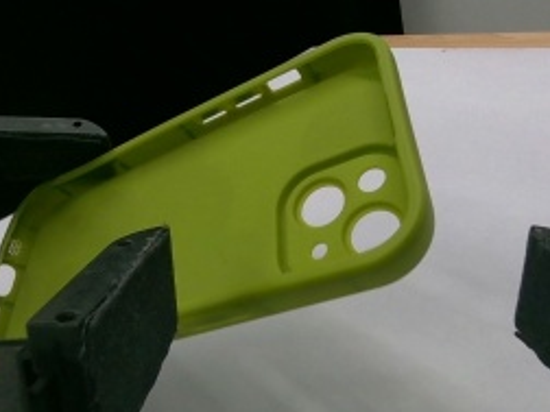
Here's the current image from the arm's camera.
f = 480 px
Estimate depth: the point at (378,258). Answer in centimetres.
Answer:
9.5 centimetres.
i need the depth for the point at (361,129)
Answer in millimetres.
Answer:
121 millimetres.
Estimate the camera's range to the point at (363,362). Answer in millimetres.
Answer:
186 millimetres.
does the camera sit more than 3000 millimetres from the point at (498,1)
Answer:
No.
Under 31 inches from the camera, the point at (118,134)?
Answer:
No.
